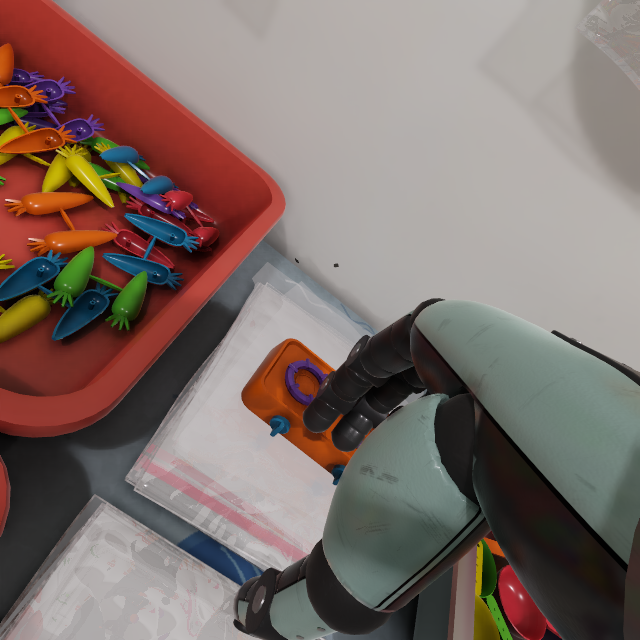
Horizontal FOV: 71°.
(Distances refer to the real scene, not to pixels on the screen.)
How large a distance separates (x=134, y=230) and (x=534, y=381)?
0.274m

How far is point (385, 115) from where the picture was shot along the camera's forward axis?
0.296 metres

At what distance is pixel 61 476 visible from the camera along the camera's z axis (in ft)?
0.621

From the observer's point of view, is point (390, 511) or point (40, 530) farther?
point (40, 530)

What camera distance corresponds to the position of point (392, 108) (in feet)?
0.958

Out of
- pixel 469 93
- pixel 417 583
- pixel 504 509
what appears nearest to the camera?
pixel 504 509

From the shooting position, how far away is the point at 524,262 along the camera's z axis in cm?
32.3

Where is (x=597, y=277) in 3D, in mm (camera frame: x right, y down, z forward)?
(195, -30, 314)

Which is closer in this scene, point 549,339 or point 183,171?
point 549,339

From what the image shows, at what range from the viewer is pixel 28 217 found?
251mm

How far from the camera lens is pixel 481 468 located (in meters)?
0.075

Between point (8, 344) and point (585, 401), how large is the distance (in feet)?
0.755

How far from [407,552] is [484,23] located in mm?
281

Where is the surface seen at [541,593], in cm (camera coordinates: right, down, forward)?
(3.1, 3.8, 6.2)

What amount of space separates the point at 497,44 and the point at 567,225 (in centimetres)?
12.3

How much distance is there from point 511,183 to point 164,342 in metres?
0.242

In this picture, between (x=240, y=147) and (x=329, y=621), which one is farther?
(x=240, y=147)

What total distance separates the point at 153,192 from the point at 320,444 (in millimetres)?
191

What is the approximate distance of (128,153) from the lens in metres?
0.296

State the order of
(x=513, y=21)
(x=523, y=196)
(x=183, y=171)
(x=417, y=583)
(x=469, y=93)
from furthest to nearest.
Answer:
(x=183, y=171)
(x=523, y=196)
(x=469, y=93)
(x=513, y=21)
(x=417, y=583)

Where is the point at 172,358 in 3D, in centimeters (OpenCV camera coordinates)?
(-8.4, 2.2, 25.3)

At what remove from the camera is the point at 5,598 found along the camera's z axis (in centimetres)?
15.8

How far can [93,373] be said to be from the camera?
0.216m
